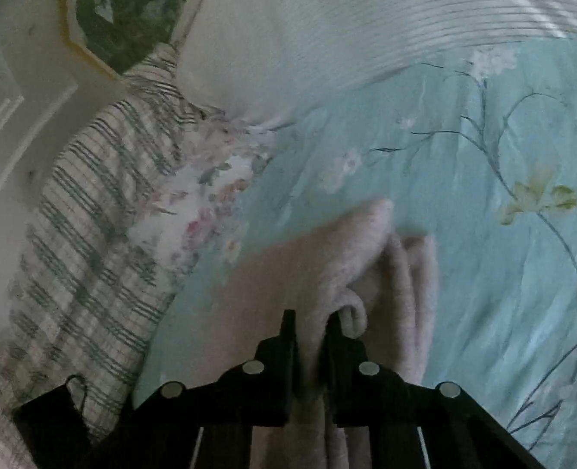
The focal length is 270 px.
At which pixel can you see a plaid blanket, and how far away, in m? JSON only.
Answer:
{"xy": [95, 223], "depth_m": 0.486}

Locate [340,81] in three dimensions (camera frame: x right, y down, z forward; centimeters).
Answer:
(8.1, -25.3, 37.9)

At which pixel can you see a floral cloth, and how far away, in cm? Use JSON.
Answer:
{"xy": [208, 206], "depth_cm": 56.2}

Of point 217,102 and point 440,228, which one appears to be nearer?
point 440,228

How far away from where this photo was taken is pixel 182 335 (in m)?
0.41

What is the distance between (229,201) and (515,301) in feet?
1.74

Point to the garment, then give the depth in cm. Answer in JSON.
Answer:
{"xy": [354, 245], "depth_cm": 11.8}

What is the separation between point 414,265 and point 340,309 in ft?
0.30

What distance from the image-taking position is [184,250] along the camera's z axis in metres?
0.56

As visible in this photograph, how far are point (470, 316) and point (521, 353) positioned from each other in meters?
0.04

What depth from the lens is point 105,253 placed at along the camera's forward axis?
517 mm

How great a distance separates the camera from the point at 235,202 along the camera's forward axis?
0.56 metres

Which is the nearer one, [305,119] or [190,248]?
[305,119]

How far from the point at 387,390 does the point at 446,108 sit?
26.7 cm

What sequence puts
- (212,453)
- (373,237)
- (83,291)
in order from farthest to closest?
(83,291)
(373,237)
(212,453)

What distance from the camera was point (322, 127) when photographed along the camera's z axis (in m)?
0.40

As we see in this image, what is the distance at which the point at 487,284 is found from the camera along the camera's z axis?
128 millimetres

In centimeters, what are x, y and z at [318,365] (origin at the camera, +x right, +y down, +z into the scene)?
(1.1, 4.9, 9.1)

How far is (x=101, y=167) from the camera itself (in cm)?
49.9

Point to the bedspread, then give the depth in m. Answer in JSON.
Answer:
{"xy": [505, 266], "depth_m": 0.123}

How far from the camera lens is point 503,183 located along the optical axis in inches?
5.71
